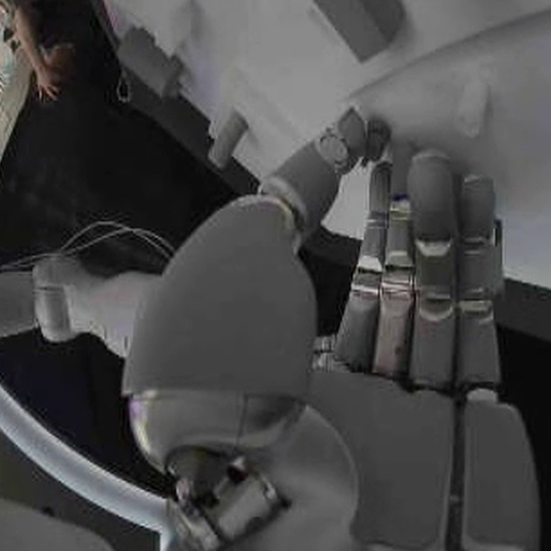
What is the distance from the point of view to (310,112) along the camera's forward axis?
134mm

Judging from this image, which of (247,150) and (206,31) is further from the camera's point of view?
(247,150)

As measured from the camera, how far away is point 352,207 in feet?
0.693

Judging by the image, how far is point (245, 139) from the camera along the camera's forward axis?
216mm

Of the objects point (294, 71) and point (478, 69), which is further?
point (294, 71)

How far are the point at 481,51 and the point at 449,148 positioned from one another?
0.047 m

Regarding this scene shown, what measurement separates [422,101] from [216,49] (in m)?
0.136

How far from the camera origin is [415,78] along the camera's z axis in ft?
0.227

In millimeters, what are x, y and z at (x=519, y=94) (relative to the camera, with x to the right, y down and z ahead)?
(76, -44, 42)

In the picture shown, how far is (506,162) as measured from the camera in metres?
0.066

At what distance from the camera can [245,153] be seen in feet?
0.825

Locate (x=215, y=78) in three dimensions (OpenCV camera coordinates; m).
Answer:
(-0.056, -0.127, 0.176)

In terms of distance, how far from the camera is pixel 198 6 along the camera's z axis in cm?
10.7

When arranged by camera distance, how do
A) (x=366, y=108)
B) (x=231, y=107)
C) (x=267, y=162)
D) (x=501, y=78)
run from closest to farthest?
(x=501, y=78)
(x=366, y=108)
(x=231, y=107)
(x=267, y=162)

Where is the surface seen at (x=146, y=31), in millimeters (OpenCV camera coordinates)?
(-123, -161, 158)

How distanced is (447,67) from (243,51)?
115 millimetres

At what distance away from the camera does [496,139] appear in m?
0.062

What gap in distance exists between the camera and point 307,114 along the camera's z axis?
138 mm

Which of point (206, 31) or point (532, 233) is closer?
point (532, 233)

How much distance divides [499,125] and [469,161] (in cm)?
2.6

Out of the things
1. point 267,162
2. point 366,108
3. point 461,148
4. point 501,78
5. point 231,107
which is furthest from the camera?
point 267,162
